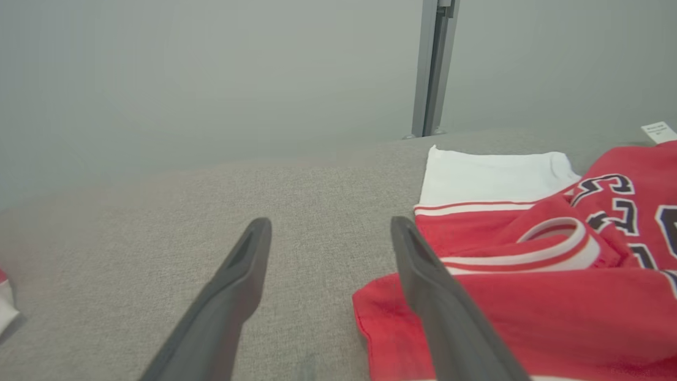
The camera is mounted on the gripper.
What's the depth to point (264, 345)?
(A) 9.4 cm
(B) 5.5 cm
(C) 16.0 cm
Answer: C
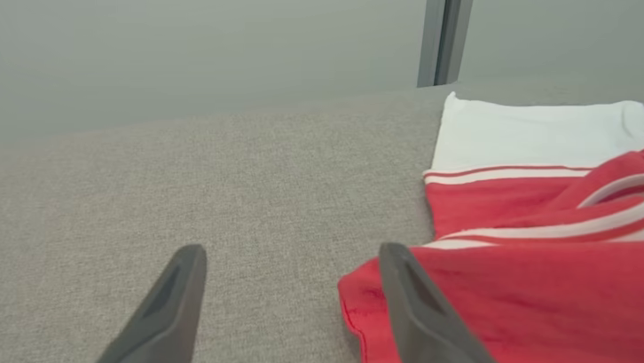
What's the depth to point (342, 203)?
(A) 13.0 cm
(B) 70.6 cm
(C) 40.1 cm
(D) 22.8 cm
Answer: D
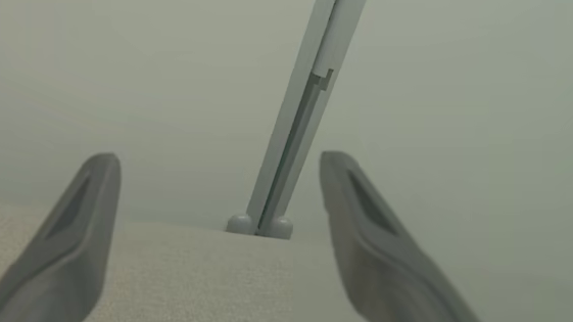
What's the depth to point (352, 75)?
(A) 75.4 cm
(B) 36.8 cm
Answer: A
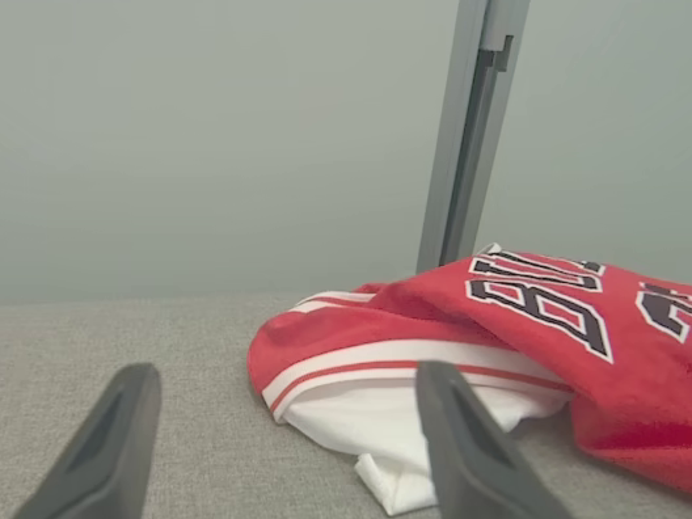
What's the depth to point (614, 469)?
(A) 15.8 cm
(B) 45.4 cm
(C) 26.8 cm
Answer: C
